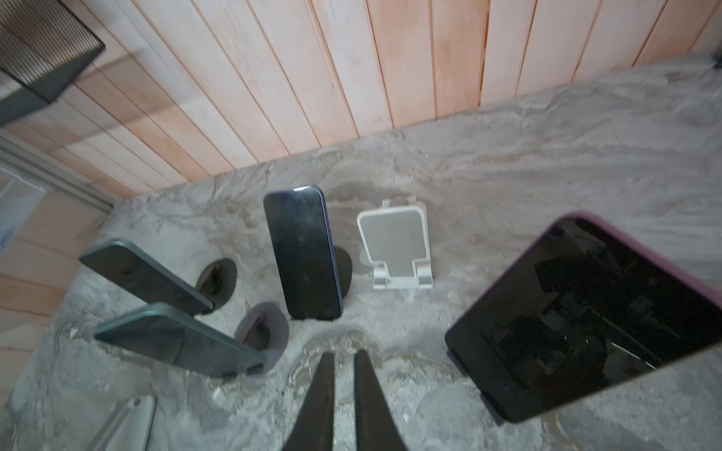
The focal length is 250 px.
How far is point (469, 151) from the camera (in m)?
0.36
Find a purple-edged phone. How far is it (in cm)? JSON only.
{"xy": [586, 320], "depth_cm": 13.6}
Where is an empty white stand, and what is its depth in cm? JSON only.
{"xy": [394, 246], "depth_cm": 26.7}
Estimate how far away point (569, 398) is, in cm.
15.1
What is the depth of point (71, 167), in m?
0.60
